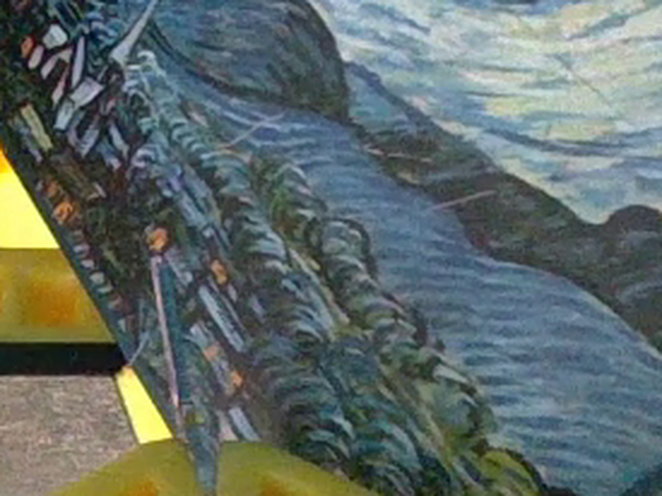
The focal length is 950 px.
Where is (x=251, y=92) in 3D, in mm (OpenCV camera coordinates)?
(-9, -17, 103)

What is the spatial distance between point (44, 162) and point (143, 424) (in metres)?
0.037

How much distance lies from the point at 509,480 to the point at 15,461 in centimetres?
6.8

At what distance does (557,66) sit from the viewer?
0.280 feet

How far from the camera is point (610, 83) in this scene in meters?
0.083

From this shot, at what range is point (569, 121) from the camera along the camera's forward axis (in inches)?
3.35

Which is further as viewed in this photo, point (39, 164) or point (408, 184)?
point (39, 164)

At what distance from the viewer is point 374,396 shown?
0.315 ft

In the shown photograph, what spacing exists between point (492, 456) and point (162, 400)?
0.040 metres

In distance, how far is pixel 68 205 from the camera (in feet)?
0.391

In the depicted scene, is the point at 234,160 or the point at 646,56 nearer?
the point at 646,56

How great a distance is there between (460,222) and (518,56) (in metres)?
0.016

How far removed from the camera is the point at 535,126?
3.42 inches

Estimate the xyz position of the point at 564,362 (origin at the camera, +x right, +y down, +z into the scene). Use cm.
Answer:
(2.0, 1.0, 8.6)

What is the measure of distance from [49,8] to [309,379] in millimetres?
61

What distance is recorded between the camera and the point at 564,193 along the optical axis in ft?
0.281

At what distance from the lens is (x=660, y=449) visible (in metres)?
0.082

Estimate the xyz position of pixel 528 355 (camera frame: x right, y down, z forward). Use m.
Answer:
(0.017, 0.009, 0.088)

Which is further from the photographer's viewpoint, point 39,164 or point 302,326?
point 39,164

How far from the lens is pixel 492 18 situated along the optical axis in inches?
3.48
